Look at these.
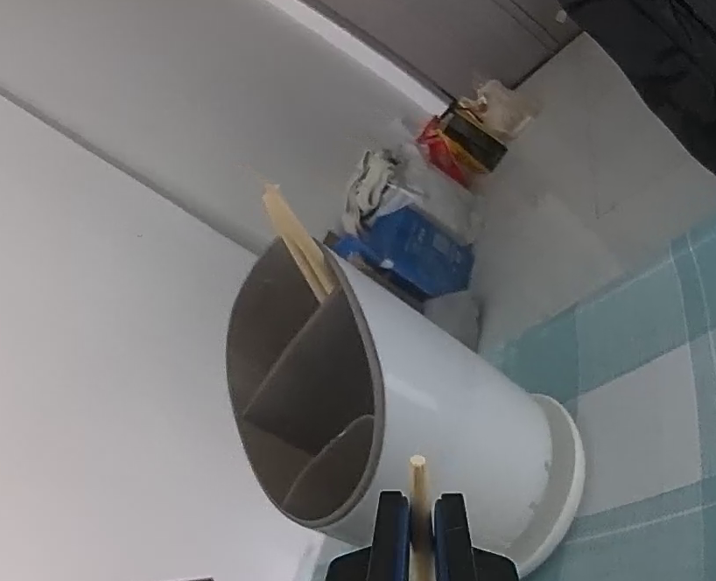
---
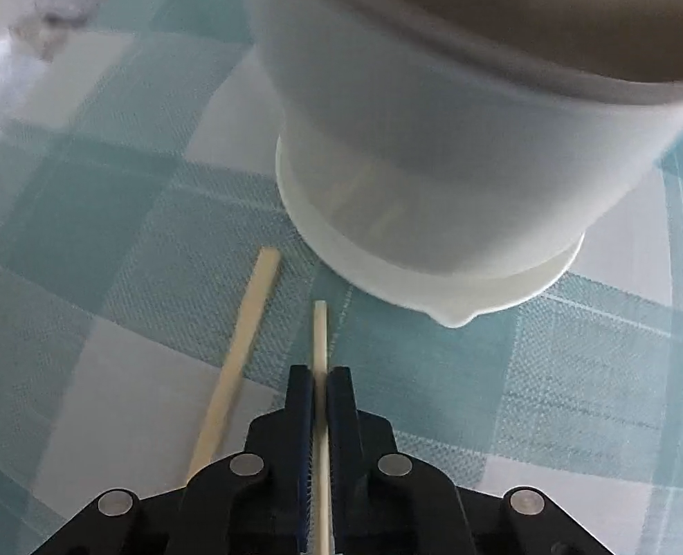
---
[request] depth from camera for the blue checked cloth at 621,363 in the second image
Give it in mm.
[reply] Roughly 137 mm.
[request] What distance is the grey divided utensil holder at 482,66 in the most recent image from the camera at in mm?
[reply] Estimated at 46 mm.
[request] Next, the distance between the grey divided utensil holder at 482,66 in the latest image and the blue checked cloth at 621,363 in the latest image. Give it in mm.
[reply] ~142 mm
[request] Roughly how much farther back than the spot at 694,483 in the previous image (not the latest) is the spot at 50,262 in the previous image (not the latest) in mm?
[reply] That's about 994 mm.
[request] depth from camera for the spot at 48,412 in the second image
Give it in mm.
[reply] 126 mm.
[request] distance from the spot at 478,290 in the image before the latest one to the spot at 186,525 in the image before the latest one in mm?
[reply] Around 954 mm.
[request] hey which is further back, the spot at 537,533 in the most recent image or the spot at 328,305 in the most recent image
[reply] The spot at 328,305 in the most recent image sits farther back.
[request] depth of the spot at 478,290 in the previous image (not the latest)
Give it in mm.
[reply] Maybe 1448 mm.
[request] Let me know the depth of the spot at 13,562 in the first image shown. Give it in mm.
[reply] About 810 mm.
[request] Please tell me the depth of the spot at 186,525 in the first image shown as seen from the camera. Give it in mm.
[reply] The camera is 1044 mm from the spot at 186,525 in the first image shown.
